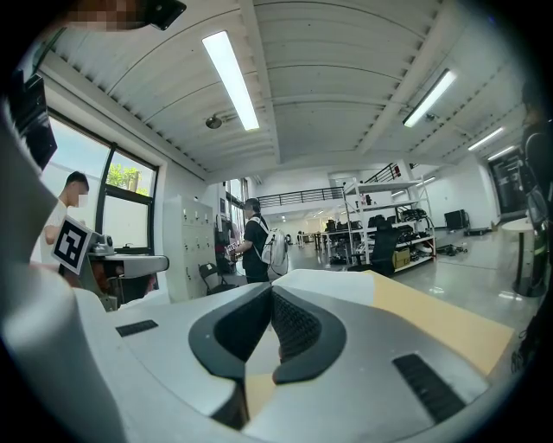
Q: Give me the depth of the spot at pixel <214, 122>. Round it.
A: 1.2 meters
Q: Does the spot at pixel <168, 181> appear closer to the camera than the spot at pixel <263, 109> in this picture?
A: nope
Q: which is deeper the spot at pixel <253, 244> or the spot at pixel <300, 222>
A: the spot at pixel <300, 222>
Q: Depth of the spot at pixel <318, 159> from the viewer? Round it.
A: 2.7 meters
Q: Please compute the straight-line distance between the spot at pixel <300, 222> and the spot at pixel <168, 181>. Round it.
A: 4.8 meters
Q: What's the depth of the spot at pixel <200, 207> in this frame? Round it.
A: 2.1 meters
